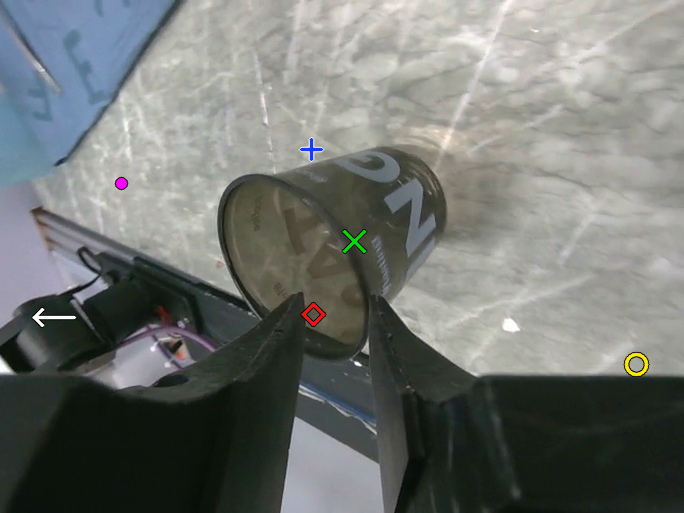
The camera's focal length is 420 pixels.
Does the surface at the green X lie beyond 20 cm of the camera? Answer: no
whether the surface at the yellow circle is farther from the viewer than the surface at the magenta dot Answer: no
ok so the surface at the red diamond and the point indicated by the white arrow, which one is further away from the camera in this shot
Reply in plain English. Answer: Farther: the point indicated by the white arrow
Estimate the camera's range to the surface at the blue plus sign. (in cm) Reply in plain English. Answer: I'd say 27 cm.
